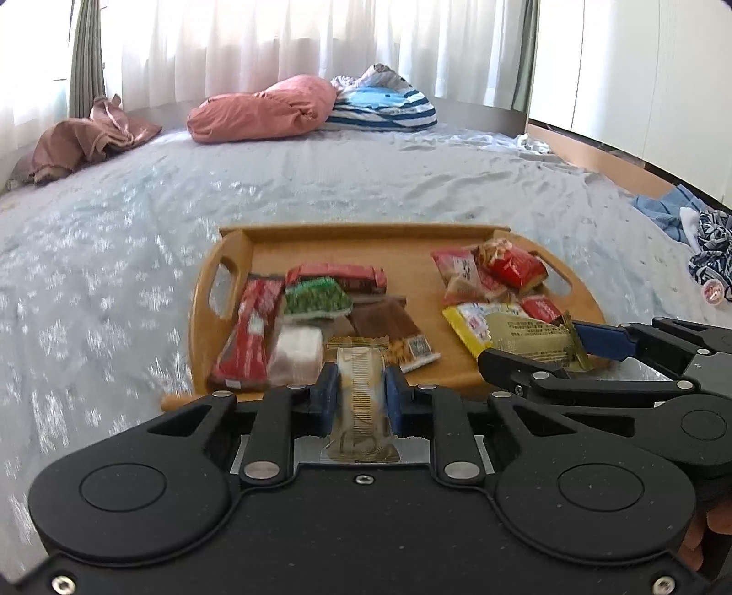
camera to the spot at pixel x=251, y=337 distance pls
A) 0.222 m
B) 0.461 m
C) 0.107 m
Answer:
A
camera to the spot at pixel x=390, y=158 distance pls
A) 1.391 m
B) 0.826 m
Answer:
B
camera to the spot at pixel x=458, y=74 distance pls
A) 0.954 m
B) 3.489 m
C) 2.265 m
D) 1.470 m
Answer:
D
